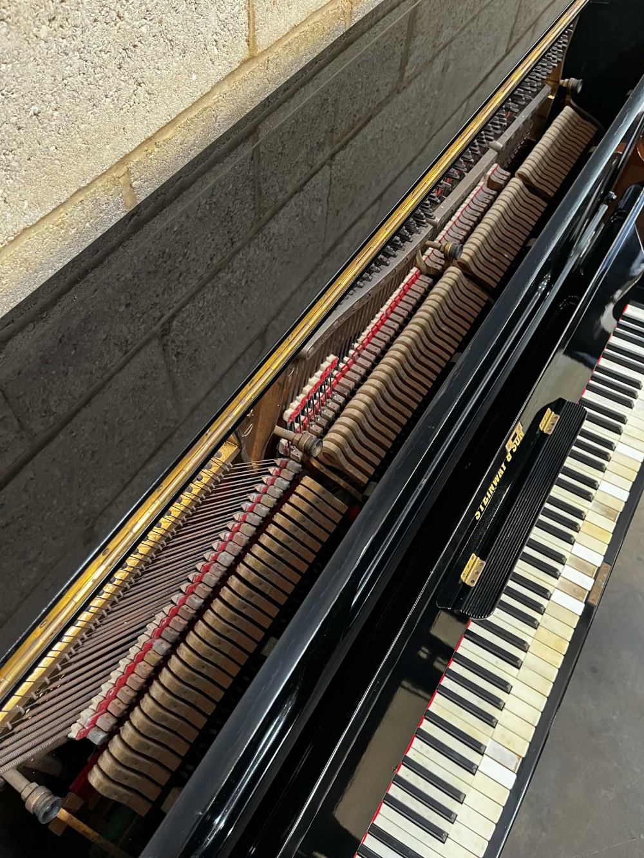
depth check: pixel (x=382, y=365) vs the white piano key at pixel (x=465, y=788), which is farther
Answer: pixel (x=382, y=365)
Would you say pixel (x=395, y=398) or pixel (x=228, y=624) is farther from the camera?
Answer: pixel (x=395, y=398)
how far apart pixel (x=228, y=624) and the white piano key at pixel (x=465, y=788)
Use metres. Leave out the unit.
Answer: 0.363
I'd like the distance from the camera to the black piano key at pixel (x=416, y=818). Use metres. Leave out the unit.
Answer: 0.958
